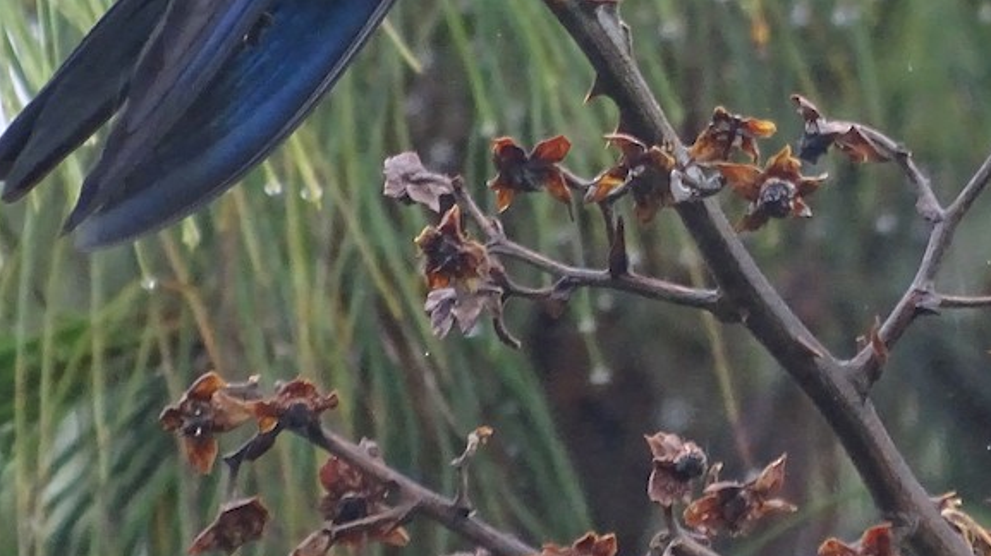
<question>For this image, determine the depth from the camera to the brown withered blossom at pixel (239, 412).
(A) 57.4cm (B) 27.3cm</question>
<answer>A</answer>
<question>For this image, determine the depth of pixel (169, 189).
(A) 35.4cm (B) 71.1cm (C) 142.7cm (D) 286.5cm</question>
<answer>B</answer>
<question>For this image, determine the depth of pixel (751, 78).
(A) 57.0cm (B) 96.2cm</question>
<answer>B</answer>
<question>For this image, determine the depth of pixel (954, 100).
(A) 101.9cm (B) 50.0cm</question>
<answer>A</answer>
